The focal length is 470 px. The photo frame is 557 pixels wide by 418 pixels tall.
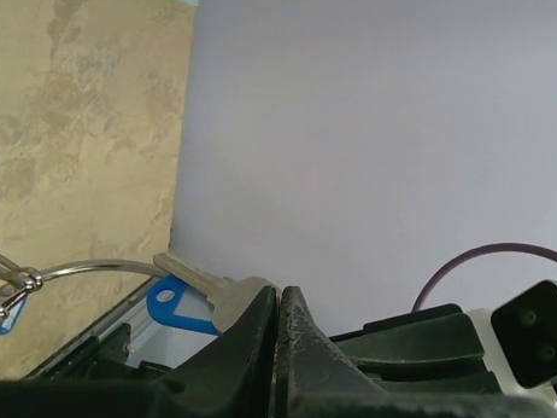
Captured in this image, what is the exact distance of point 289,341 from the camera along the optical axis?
0.09m

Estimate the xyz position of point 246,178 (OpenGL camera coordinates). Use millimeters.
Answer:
(-55, 53, -825)

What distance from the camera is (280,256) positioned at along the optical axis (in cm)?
84.9

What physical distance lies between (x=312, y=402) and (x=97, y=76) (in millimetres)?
565

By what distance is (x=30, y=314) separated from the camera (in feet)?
1.72

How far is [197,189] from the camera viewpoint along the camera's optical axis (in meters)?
0.85

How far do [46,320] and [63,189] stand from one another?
0.512 ft

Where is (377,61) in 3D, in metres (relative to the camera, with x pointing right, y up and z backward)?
(0.154, 0.228, -0.718)

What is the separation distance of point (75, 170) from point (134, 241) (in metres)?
0.20

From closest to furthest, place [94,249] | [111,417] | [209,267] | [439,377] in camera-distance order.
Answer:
[111,417], [439,377], [94,249], [209,267]

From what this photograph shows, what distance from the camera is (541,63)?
0.66 m

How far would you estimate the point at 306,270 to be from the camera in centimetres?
84.2

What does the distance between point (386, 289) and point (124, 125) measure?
0.50m

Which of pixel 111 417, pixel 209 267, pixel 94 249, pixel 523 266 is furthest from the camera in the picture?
pixel 209 267

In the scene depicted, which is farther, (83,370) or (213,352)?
(83,370)

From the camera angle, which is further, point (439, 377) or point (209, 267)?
point (209, 267)

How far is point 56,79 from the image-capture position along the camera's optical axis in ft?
1.55

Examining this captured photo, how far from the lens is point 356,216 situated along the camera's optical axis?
31.12 inches

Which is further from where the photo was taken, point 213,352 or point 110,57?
point 110,57

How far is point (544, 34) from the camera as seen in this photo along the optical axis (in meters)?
0.65

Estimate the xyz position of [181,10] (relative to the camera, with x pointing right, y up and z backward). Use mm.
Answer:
(-138, 283, -679)

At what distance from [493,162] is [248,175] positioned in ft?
1.32

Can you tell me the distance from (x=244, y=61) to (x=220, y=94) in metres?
0.07
